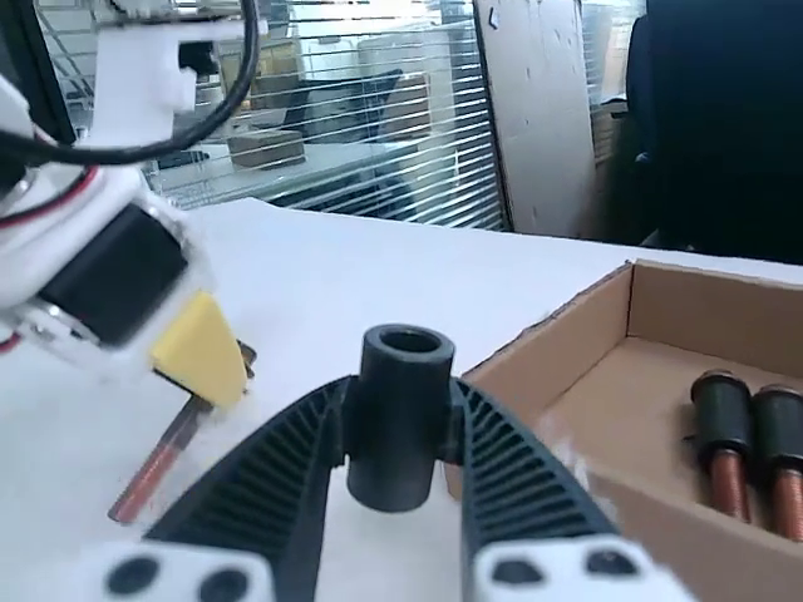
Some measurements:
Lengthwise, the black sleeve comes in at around 39 millimetres.
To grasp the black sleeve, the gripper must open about 24 millimetres.
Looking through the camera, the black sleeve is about 113 millimetres away.
